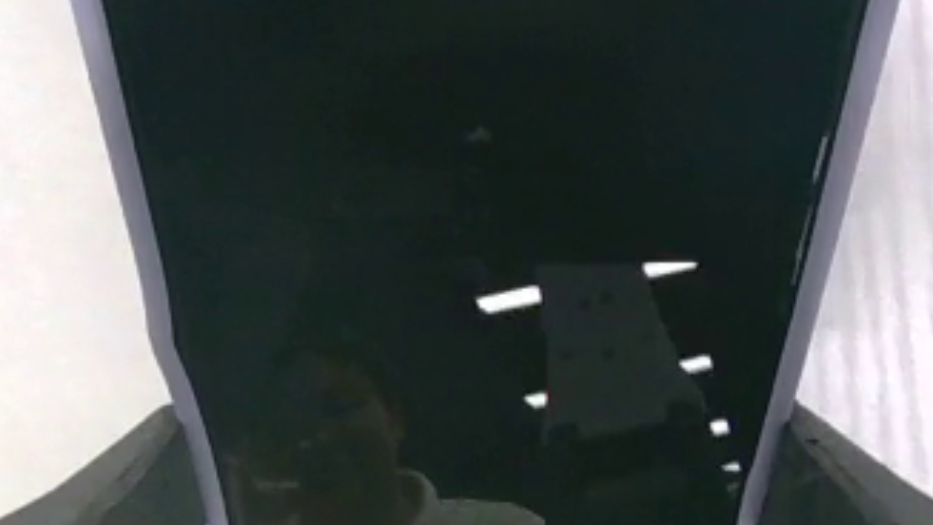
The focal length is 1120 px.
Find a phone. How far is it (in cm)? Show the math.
Location: (477, 229)
Edges: (129, 231), (840, 231)
Size in the image = 840 - 129 = 711 px
Physical size ~ 7.4 cm
Distance from the camera = focal length * physical size / size in the image = 1120 * 7.4 / 711 = 11.7 cm
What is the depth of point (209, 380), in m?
0.129
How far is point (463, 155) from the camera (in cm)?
11.0
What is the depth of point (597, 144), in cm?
10.8
